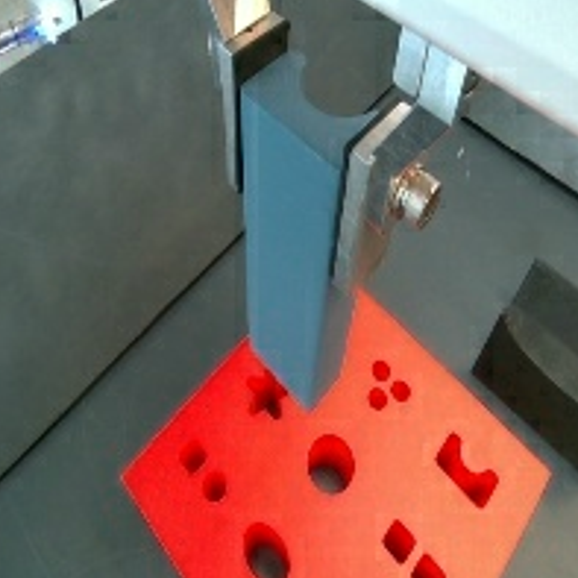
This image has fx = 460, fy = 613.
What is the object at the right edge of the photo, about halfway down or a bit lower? It is a dark, blackish block with a curved surface.
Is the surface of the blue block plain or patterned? Plain, solid blue
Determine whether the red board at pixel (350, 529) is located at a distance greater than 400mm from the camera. no
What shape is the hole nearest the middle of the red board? Round
